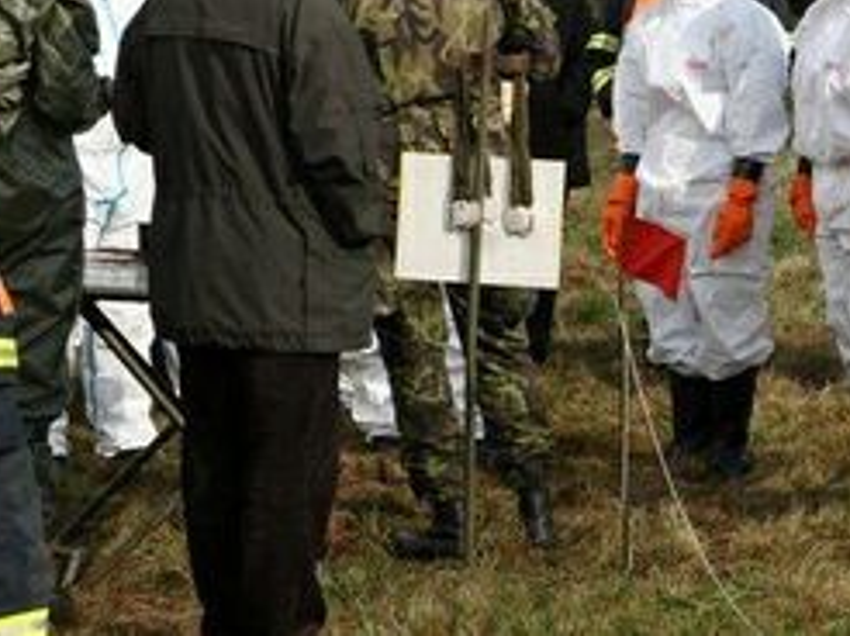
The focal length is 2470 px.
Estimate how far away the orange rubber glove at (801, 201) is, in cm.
868.0
